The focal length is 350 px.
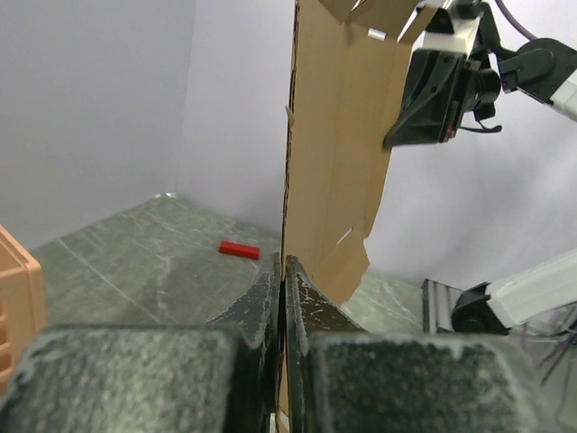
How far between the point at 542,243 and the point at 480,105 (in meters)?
0.444

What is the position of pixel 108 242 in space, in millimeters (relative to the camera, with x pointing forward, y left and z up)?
(704, 359, -47)

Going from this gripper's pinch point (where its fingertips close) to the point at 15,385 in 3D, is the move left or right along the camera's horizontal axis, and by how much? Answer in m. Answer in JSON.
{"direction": "left", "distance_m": 0.025}

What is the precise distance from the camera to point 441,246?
0.814 metres

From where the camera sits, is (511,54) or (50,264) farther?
(50,264)

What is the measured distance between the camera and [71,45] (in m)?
0.590

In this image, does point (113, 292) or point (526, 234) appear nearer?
point (113, 292)

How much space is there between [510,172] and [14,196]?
3.044 feet

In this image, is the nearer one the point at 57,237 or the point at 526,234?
the point at 57,237

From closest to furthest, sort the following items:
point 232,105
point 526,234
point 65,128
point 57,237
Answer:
point 65,128 → point 57,237 → point 526,234 → point 232,105

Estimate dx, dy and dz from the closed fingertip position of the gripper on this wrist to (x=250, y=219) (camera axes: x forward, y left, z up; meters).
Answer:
(0.809, 0.102, 0.017)

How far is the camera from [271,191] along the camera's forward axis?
0.911m

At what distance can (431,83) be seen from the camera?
39.6 cm

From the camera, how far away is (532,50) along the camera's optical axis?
0.404 meters

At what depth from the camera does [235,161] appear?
3.009 feet

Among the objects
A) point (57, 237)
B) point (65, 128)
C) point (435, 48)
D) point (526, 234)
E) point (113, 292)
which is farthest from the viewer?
point (526, 234)

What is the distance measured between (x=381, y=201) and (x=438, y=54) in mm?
454

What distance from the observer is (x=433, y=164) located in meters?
0.760

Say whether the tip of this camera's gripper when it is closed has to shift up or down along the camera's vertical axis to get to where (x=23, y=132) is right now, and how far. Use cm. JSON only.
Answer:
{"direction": "up", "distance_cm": 15.9}

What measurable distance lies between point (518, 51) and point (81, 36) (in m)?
0.665

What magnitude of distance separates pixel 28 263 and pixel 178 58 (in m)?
0.770

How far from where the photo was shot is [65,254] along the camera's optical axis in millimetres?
640

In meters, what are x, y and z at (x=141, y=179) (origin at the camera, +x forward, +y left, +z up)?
(0.867, 0.361, 0.098)

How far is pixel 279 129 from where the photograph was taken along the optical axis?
85.2 cm

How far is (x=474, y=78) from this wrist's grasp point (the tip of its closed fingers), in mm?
383

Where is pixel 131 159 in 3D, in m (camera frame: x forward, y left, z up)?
(0.811, 0.361, 0.138)
